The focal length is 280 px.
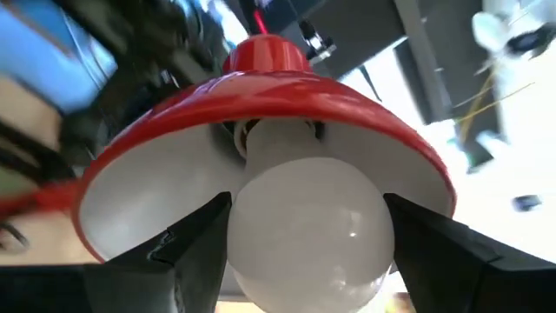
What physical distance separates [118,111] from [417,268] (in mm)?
517

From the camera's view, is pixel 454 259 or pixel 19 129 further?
pixel 19 129

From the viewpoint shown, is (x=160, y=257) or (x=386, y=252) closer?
(x=160, y=257)

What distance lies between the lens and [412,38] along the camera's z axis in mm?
3156

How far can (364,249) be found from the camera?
8.4cm

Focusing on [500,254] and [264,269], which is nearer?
[500,254]

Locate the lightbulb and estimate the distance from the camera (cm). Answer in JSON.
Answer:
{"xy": [308, 228], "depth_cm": 8.5}

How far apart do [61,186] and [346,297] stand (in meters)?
0.597

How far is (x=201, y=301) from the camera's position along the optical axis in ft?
0.241

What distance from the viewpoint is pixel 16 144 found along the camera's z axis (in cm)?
49.2

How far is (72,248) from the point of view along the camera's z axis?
504mm

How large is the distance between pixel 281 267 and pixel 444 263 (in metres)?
0.044

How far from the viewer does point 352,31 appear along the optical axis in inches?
120.94

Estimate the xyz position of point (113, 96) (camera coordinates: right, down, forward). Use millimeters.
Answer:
(-280, -99, 459)

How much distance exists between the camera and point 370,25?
9.989 feet

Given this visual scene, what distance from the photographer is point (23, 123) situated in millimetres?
516

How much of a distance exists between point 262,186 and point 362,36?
342.8cm

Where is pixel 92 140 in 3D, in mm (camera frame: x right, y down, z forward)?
(-338, -30, 494)
